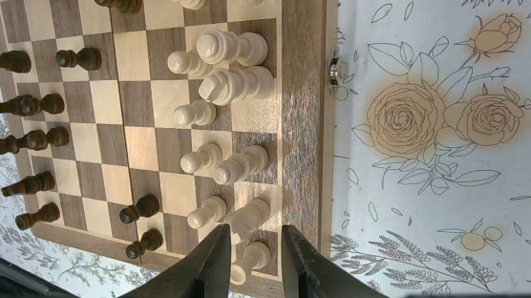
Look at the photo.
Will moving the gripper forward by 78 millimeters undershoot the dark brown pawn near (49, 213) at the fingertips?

yes

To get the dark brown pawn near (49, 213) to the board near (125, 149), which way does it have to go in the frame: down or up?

up

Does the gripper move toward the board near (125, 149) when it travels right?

no

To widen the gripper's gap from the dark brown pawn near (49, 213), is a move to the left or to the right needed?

right

